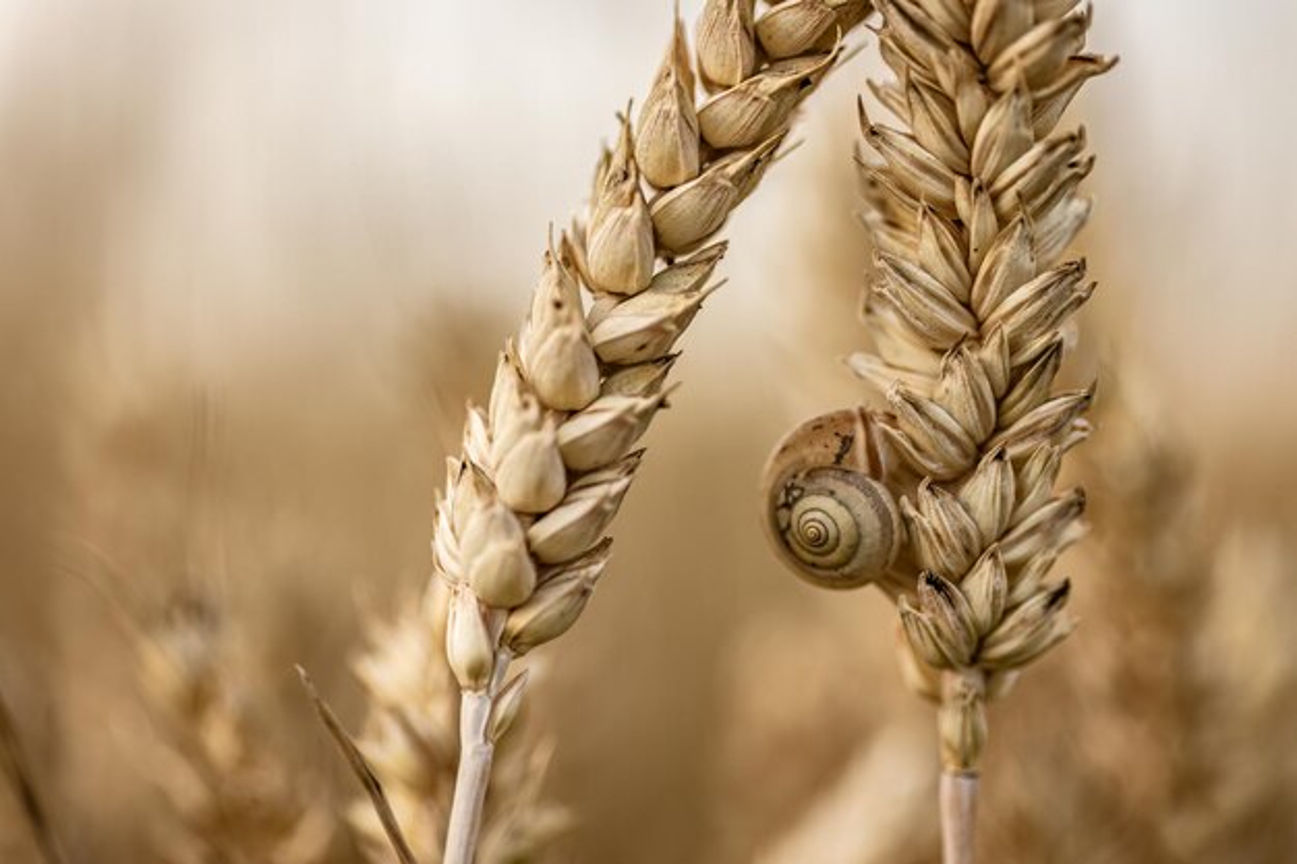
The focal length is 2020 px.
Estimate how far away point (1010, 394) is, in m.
0.134
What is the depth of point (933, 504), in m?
0.134
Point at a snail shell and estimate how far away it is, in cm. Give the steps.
Position in the image: (831, 502)
Endpoints: (819, 417), (846, 587)
Apparent size = √((846 - 819)² + (587 - 417)²) = 172 px
Actual size ≈ 1.2 cm
Depth = focal length · actual size / apparent size = 2020 · 1.2 / 172 = 14.1 cm
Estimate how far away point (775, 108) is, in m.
0.129
